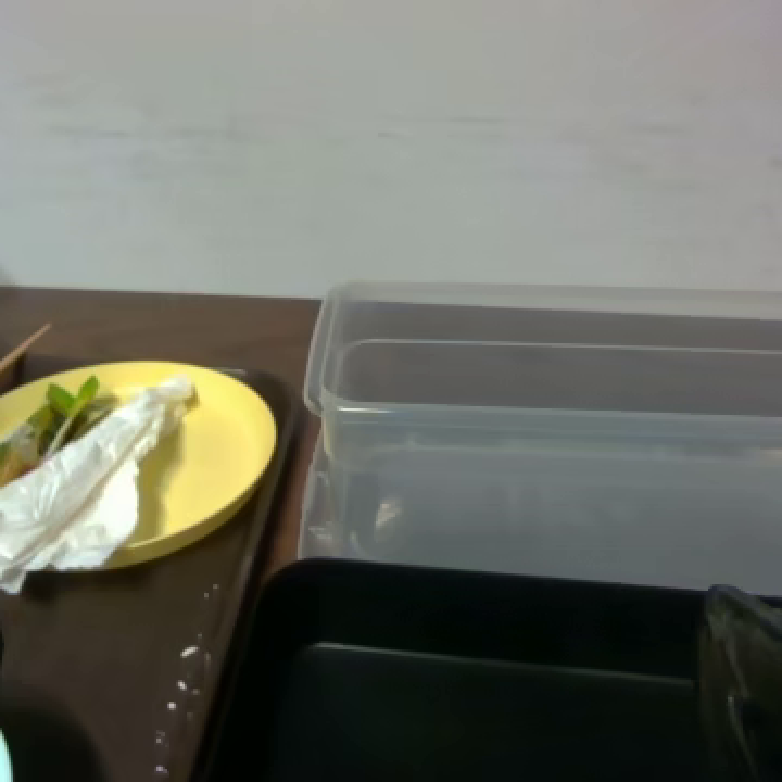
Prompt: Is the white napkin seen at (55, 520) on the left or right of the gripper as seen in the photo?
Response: The white napkin seen at (55, 520)? left.

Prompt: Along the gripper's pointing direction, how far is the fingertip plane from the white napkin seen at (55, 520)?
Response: The white napkin seen at (55, 520): 19.5 cm.

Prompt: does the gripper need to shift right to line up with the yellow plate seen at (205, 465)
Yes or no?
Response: No

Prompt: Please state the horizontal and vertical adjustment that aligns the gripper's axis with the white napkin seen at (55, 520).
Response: Go 13.0 cm left and 11.7 cm down.

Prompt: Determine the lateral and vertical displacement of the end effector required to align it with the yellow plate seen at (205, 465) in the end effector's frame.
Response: It's 7.6 cm left and 13.4 cm down.

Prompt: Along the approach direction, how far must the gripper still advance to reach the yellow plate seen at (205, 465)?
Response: About 27.1 cm, forward only.

